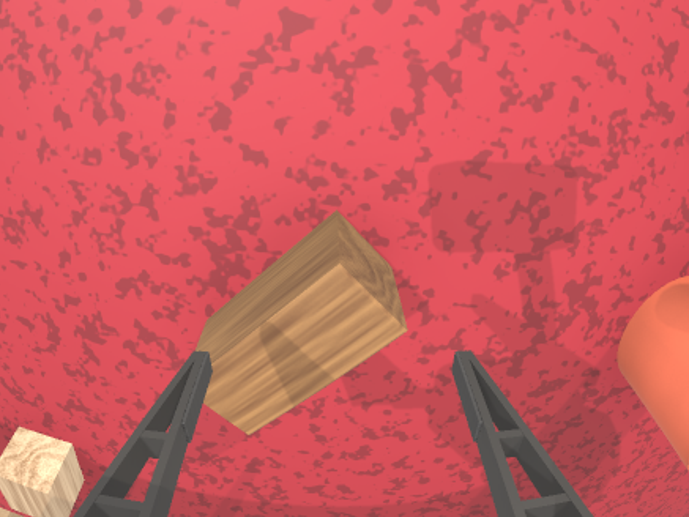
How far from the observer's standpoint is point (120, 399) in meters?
0.22

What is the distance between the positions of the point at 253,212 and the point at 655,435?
30.9cm

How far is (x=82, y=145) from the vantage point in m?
0.16

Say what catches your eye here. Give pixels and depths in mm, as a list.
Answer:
- cube (40, 476): 213 mm
- block (300, 325): 146 mm

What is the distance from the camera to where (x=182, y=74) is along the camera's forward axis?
15.1 cm

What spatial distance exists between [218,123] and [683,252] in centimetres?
22.9

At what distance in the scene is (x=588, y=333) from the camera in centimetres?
21.2

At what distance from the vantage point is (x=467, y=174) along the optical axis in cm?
17.3

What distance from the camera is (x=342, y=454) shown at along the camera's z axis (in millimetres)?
244

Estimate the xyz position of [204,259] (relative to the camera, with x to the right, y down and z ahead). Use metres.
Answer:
(-0.058, 0.001, 0.186)

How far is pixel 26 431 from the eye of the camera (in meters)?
0.24

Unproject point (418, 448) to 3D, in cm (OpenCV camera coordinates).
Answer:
(4.2, 10.8, 24.4)

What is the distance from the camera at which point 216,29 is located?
145mm

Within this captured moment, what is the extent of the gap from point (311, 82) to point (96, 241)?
114 millimetres
